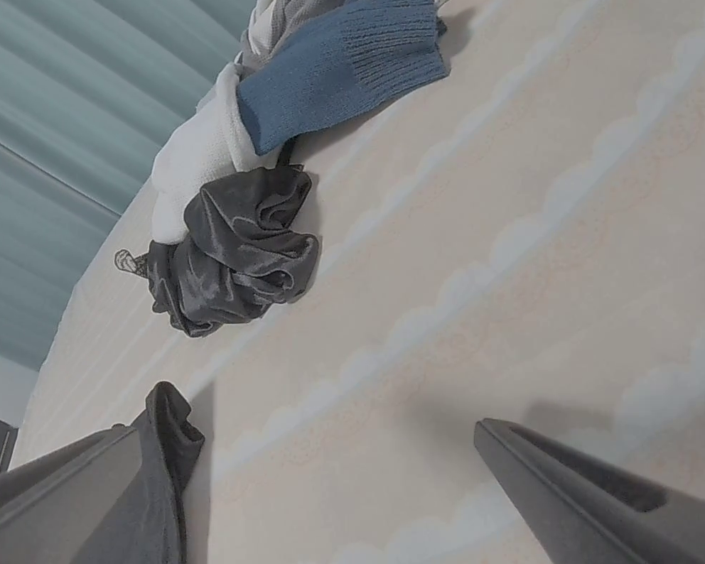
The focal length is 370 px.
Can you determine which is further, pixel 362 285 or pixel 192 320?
pixel 192 320

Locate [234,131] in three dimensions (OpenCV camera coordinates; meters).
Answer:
(-0.090, -0.117, 0.261)

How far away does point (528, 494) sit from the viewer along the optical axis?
7.4cm

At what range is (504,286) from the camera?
13.9 cm

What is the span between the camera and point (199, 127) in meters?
0.285

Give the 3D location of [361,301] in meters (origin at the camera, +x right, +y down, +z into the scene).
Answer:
(0.005, 0.010, 0.187)

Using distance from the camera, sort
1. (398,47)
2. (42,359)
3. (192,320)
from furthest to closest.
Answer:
1. (42,359)
2. (192,320)
3. (398,47)

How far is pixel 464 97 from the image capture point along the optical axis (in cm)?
20.0

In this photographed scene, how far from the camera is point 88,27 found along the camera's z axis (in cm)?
96.7

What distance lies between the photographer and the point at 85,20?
948 mm

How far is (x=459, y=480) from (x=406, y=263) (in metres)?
0.097

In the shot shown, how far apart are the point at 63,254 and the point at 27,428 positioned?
1114 mm

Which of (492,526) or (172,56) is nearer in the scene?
(492,526)

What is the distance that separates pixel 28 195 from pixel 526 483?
2.034 metres

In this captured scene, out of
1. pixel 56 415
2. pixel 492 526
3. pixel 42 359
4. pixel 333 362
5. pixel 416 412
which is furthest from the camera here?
pixel 42 359

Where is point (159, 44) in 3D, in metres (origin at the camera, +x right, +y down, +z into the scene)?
(-0.717, -0.906, 1.111)

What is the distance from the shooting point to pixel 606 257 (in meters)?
0.115

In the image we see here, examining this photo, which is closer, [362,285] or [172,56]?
[362,285]

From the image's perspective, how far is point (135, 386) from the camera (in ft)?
1.138

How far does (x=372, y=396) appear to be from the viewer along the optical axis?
0.157 meters

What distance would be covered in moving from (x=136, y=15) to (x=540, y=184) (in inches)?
60.86

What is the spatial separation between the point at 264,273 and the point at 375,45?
0.543 ft

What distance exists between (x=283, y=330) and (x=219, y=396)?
0.230 ft
